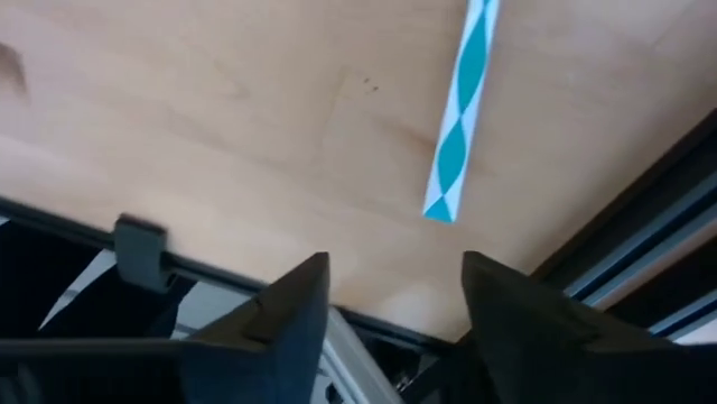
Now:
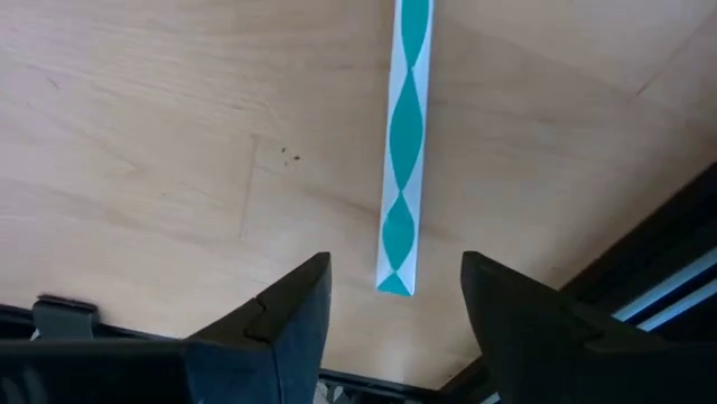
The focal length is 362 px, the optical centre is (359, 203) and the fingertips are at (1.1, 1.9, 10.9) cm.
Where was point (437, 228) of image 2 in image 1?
[480, 163]
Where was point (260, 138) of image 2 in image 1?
[350, 68]
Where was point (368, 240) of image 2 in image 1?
[421, 171]
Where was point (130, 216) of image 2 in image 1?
[222, 136]
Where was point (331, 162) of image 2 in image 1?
[403, 94]
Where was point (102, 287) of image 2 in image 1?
[177, 209]
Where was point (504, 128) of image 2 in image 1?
[550, 72]
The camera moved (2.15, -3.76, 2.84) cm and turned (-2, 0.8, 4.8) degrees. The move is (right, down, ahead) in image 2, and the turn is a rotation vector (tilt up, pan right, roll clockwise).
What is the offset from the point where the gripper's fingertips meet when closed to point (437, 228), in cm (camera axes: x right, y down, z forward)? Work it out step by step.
In image 1: (480, 163)
Lens distortion: small
Without the rotation = (480, 163) rotated by (2, -0.8, -4.8) degrees = (471, 141)
Parallax in y = 141 − 228 = -87 px
Pixels from centre = 141 − 203 = -62 px
Depth = (focal length × move down − pixels from centre × move ahead) / parallax = (362 × (-3.76) − (-62) × 2.84) / (-87) = (-1361.12 − (-176.08)) / (-87) = -1185.04 / (-87) = 13.6 cm
Right of the camera = (x − centre x) × depth / focal length = (437 − 359) × 13.6 / 362 = 2.9 cm
Down from the camera = (y − centre y) × depth / focal length = (228 − 203) × 13.6 / 362 = 0.9 cm
Offset = (right, down, depth) − fingertips = (2.9, 0.9, 13.6) − (1.1, 1.9, 10.9) = (1.8, -1.0, 2.7) cm
Between the fingers? no
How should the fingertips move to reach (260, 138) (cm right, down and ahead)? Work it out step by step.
In image 1: (350, 68)
Lens distortion: small
Without the rotation = (350, 68) rotated by (2, -0.8, -4.8) degrees = (333, 55)
Parallax in y = 55 − 138 = -83 px
Pixels from centre = 55 − 203 = -148 px
Depth = (focal length × move down − pixels from centre × move ahead) / parallax = (362 × (-3.76) − (-148) × 2.84) / (-83) = (-1361.12 − (-420.32)) / (-83) = -940.8 / (-83) = 11.3 cm
Right of the camera = (x − centre x) × depth / focal length = (260 − 359) × 11.3 / 362 = -3.1 cm
Down from the camera = (y − centre y) × depth / focal length = (138 − 203) × 11.3 / 362 = -2.0 cm
Offset = (right, down, depth) − fingertips = (-3.1, -2.0, 11.3) − (1.1, 1.9, 10.9) = (-4.2, -3.9, 0.4) cm
Between the fingers? no
